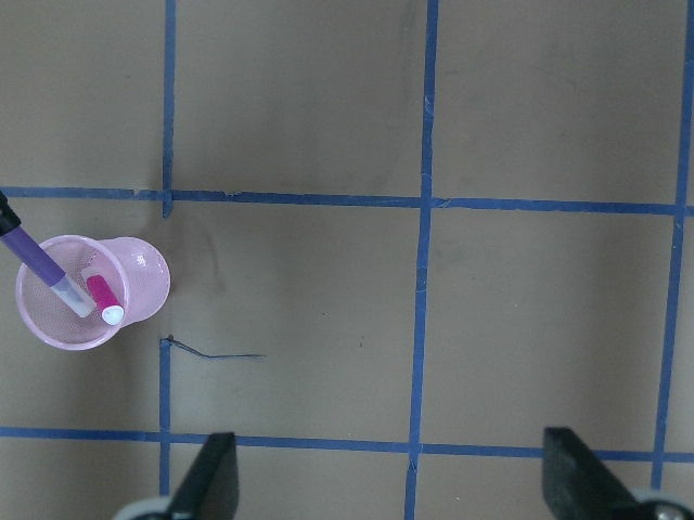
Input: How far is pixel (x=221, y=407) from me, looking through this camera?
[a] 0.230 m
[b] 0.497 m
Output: [b] 0.497 m
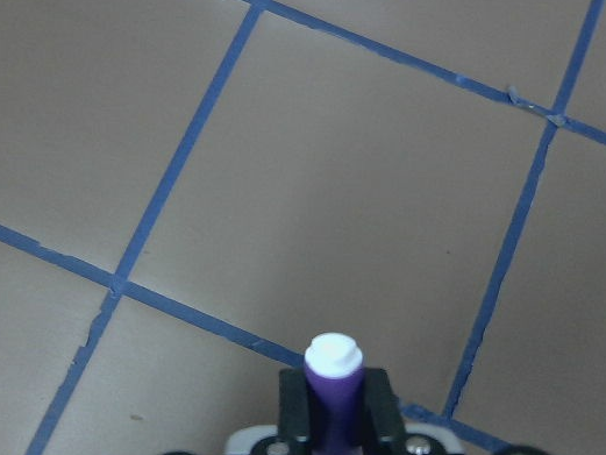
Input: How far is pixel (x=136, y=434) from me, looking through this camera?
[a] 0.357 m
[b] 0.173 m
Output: [a] 0.357 m
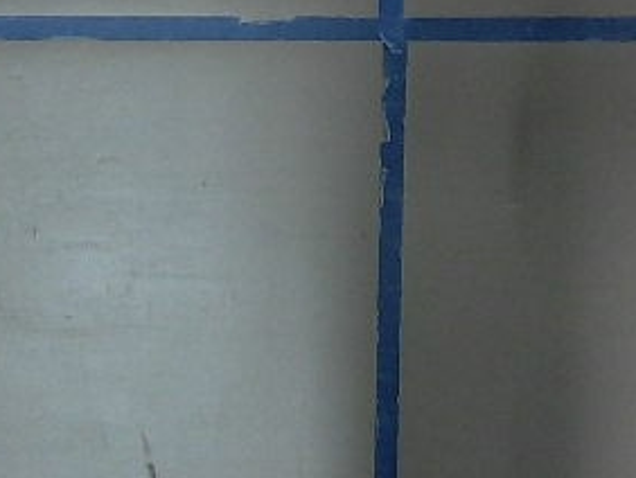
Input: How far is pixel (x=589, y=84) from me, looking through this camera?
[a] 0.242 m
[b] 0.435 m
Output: [b] 0.435 m
